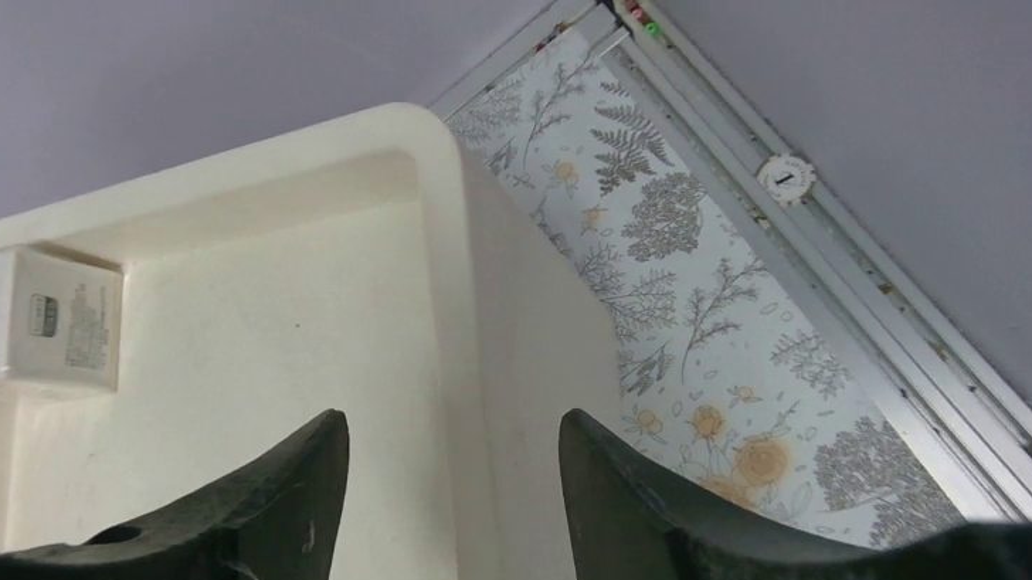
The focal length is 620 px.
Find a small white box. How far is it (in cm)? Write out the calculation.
Pixel: (23, 318)
Edge pixels: (22, 249), (24, 379)
Span in the image = sqrt((24 - 22)^2 + (379 - 249)^2) = 130 px
Physical span: about 5.2 cm
Distance from the camera = focal length * physical span / span in the image = 620 * 5.2 / 130 = 24.8 cm
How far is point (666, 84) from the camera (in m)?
0.470
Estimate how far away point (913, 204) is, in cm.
39.7
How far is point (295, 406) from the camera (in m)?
0.237
